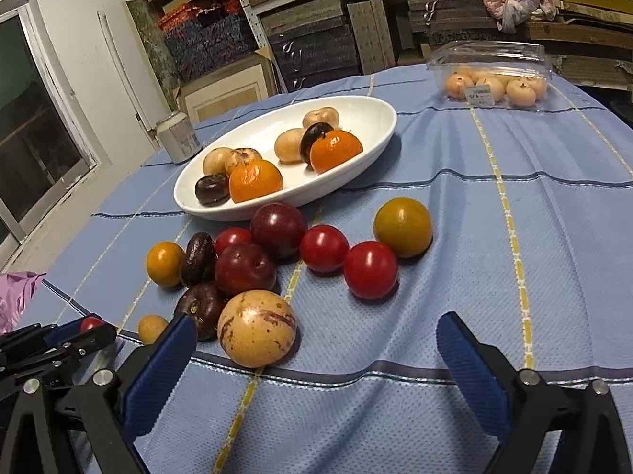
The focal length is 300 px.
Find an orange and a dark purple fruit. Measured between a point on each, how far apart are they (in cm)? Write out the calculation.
Orange: pixel (257, 178), depth: about 23.6 cm
Dark purple fruit: pixel (204, 302), depth: about 18.1 cm
Gap in the image plane: about 9.4 cm
Depth gap = 23.6 - 18.1 = 5.5 cm
Distance = sqrt(gap in the image plane^2 + depth gap^2) = sqrt(9.4^2 + 5.5^2) = 10.9 cm
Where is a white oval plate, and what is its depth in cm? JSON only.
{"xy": [369, 118], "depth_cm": 32.4}
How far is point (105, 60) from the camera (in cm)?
103.1
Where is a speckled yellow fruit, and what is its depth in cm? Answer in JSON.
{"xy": [151, 325], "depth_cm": 17.4}
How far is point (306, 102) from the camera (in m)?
0.397
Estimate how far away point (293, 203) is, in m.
0.228
